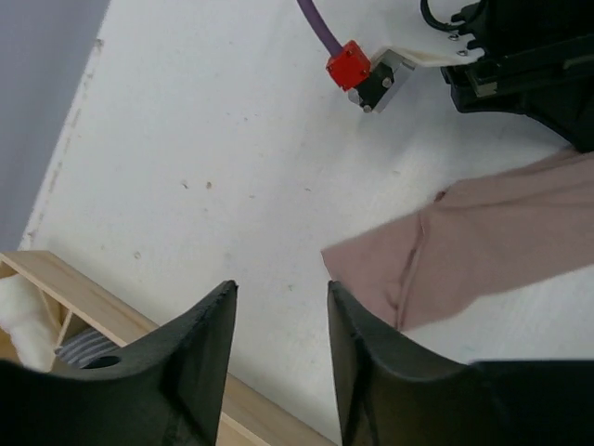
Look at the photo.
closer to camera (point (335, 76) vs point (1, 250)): point (335, 76)
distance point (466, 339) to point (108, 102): 16 inches
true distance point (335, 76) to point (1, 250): 18 inches
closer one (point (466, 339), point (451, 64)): point (451, 64)
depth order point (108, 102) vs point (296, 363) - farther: point (108, 102)
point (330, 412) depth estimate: 12 inches
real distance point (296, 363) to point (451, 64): 10 inches
